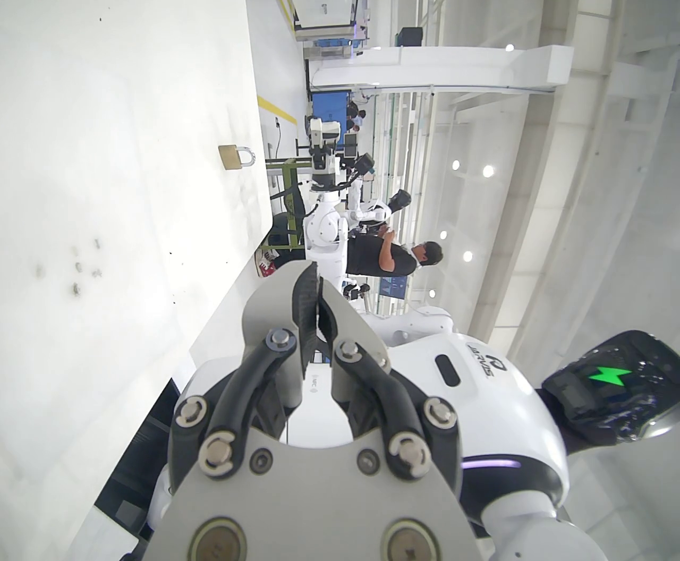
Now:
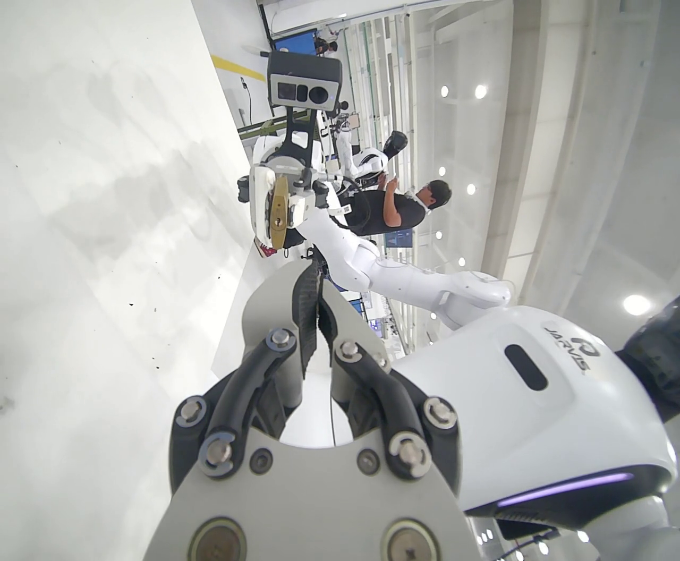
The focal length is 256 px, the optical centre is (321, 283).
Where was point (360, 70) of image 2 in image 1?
[384, 133]
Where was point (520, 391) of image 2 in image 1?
[438, 386]
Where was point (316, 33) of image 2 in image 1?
[350, 94]
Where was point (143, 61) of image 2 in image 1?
[211, 96]
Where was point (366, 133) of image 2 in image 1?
[379, 187]
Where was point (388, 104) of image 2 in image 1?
[403, 167]
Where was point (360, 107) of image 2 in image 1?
[377, 164]
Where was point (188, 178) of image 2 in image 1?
[221, 182]
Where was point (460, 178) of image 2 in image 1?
[459, 244]
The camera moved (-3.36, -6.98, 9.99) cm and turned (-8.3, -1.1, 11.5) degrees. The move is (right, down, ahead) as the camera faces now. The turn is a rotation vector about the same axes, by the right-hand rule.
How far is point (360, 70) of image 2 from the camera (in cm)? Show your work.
Same point in image 1: (384, 133)
Lens distortion: too large to triangulate
Estimated depth ~ 464.6 cm
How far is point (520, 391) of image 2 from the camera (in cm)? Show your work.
Same point in image 1: (438, 386)
Lens distortion: too large to triangulate
Estimated depth ~ 29.9 cm
